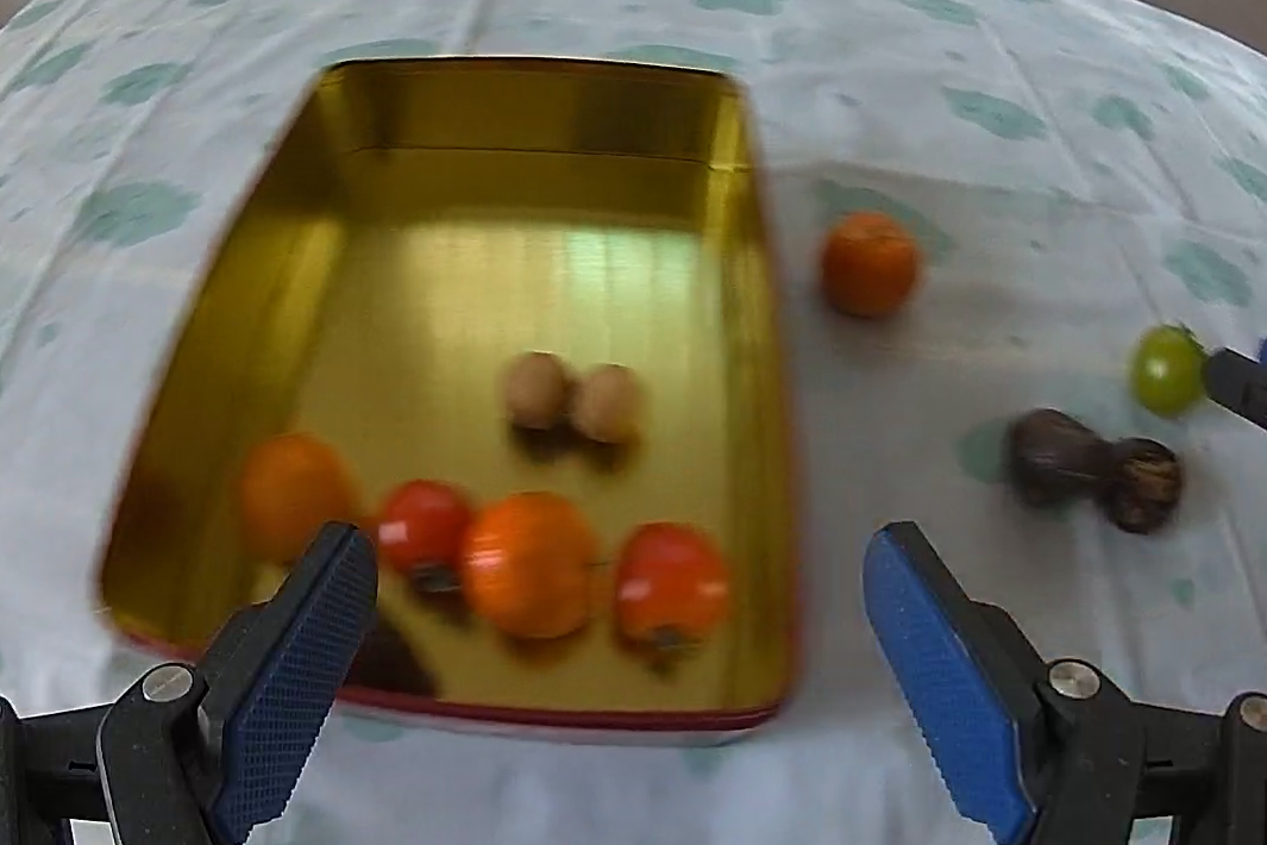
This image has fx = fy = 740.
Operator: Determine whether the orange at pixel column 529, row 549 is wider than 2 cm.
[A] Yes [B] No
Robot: A
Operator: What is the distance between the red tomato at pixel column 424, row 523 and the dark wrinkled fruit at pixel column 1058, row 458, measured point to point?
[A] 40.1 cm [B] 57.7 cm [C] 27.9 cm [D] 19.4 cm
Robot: D
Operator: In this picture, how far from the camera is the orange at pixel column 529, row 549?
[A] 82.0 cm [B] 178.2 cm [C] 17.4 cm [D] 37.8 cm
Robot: C
